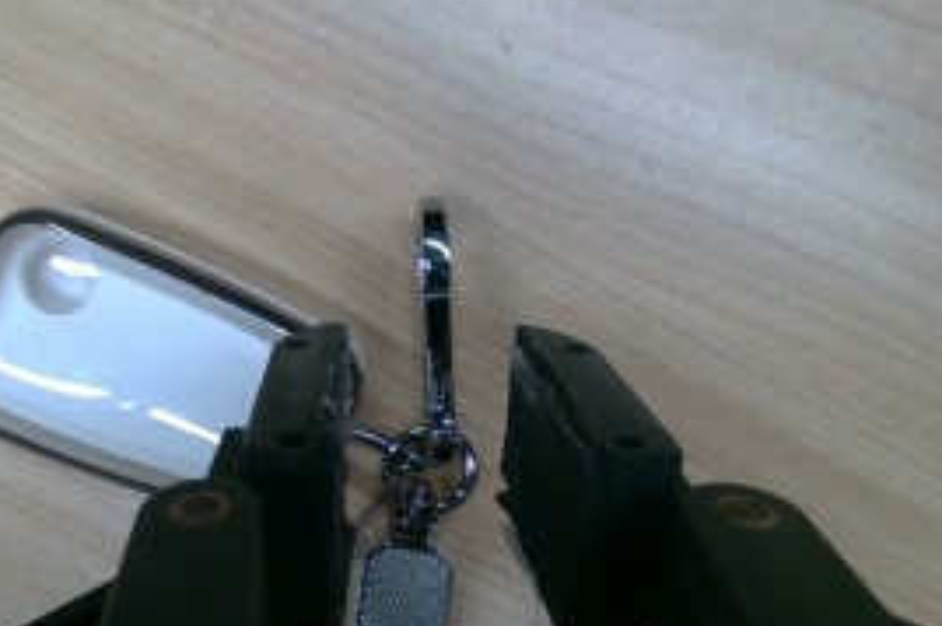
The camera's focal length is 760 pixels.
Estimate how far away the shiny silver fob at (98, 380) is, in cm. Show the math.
Actual span ≈ 4.1 cm
Edges: (62, 460), (160, 247)
Span in pixels = √((160 − 62)² + (460 − 247)²) = 234 px
Depth = focal length × actual span / span in pixels = 760 × 4.1 / 234 = 13.3 cm
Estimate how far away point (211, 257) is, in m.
0.138
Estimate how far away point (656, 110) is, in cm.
13.5
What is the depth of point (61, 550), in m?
0.144
